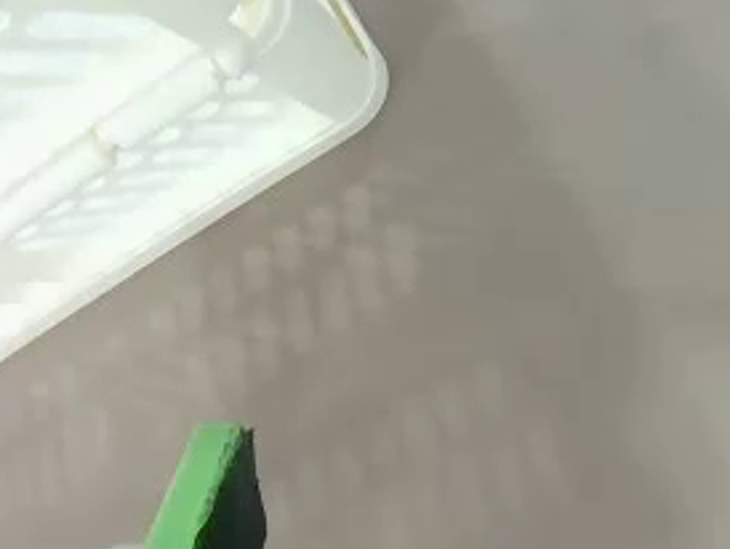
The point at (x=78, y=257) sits 249 mm from the camera.
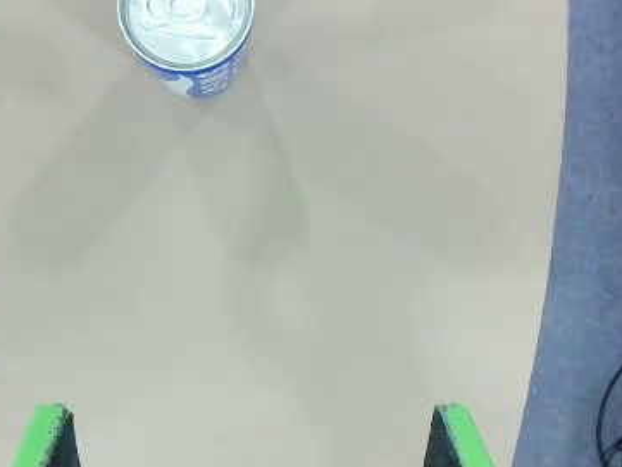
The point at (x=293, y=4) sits 361 mm from the camera.
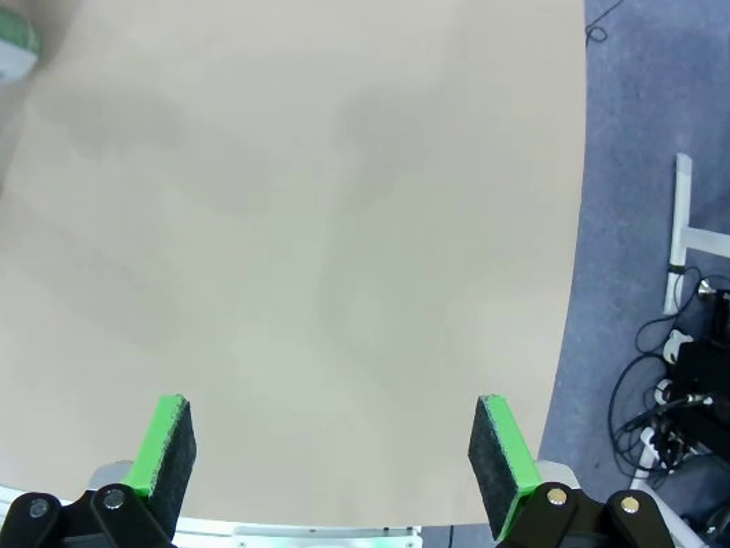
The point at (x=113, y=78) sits 334 mm from the camera.
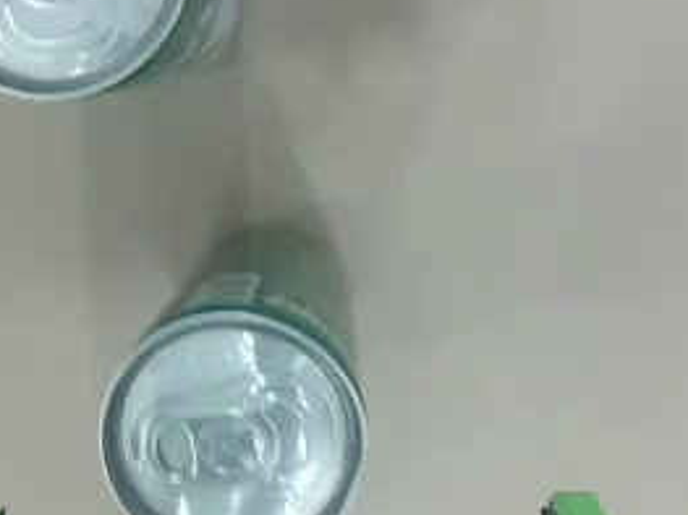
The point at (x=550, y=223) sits 304 mm from the camera.
